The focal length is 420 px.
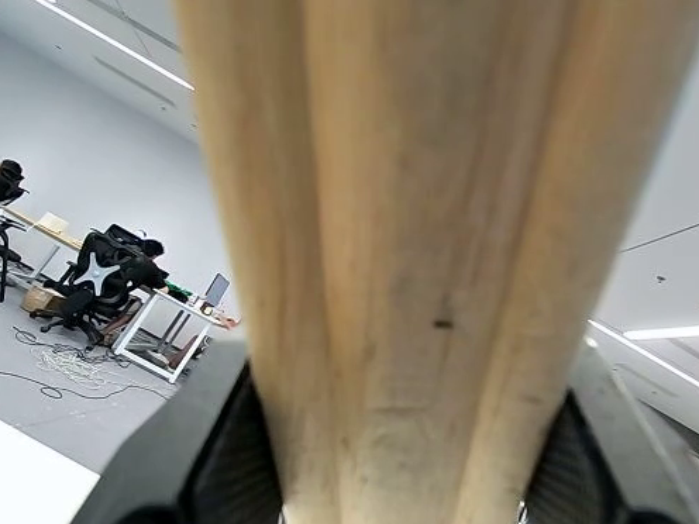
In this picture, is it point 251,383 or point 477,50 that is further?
point 251,383

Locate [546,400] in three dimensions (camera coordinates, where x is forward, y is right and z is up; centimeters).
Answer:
(5.8, 2.8, -2.0)

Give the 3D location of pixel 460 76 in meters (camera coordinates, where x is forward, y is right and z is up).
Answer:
(0.040, 0.011, 0.018)

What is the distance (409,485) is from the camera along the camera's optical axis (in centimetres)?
6.9

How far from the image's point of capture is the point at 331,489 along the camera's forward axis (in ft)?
0.239

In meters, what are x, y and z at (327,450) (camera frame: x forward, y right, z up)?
(0.068, -0.003, -0.030)

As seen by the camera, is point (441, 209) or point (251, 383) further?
point (251, 383)

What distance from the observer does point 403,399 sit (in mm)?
60

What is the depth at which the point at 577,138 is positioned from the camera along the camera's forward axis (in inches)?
1.65

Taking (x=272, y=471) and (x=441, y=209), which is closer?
(x=441, y=209)

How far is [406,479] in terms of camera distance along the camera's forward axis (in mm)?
68

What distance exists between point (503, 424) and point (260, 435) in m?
0.038

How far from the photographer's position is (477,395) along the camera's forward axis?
0.059m

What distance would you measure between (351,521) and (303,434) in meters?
0.023

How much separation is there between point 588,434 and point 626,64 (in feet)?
0.149

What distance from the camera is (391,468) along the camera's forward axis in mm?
67

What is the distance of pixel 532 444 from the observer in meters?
0.062

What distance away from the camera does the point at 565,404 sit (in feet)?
0.197

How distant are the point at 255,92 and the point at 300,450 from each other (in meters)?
0.053

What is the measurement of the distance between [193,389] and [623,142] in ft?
0.218
